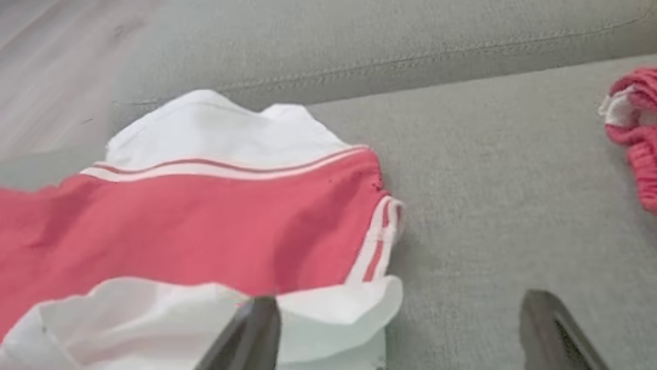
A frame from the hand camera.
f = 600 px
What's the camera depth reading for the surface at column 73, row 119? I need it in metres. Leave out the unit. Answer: 1.499
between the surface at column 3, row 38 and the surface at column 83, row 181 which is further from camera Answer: surface at column 3, row 38
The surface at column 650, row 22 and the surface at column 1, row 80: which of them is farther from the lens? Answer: surface at column 1, row 80
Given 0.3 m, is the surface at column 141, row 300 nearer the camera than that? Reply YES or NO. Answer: YES
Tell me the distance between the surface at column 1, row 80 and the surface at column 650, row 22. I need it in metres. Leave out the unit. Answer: 1.823
